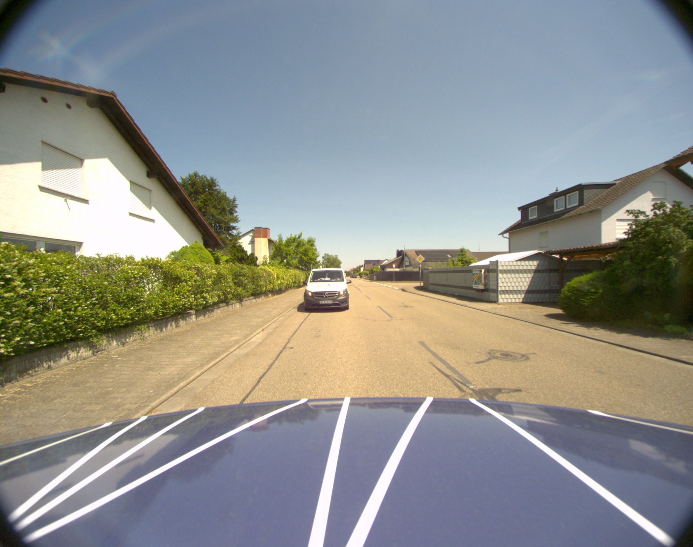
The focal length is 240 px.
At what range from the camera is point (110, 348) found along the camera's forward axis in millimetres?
4764

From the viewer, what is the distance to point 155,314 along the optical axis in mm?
5735

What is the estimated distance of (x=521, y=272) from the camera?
1176 centimetres

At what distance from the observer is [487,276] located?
40.8ft

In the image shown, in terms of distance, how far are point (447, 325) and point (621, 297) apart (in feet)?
14.8

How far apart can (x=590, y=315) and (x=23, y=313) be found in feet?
39.1

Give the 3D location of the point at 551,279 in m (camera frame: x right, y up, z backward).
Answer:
(9.87, -0.17, -11.78)

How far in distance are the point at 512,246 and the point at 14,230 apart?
3187cm

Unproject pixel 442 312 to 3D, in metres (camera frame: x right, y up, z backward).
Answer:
(4.09, -1.56, -10.47)

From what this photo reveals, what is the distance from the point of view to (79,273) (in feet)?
14.3

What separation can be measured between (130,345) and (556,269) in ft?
53.2

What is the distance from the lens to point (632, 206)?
1647 centimetres

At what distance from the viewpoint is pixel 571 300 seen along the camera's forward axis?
7590mm

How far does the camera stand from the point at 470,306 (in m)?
11.9

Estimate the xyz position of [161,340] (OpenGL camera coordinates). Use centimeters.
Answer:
(-466, -160, -607)

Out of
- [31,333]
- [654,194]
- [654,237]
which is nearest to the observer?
[31,333]

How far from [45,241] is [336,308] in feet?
29.4

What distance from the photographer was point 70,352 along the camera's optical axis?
4.04 m

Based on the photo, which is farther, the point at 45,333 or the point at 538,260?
the point at 538,260

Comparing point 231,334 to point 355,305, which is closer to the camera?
point 231,334

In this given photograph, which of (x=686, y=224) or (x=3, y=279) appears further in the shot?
(x=686, y=224)

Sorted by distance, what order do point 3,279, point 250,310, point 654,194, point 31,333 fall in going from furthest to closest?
point 654,194 → point 250,310 → point 31,333 → point 3,279

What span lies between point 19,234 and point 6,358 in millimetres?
5771
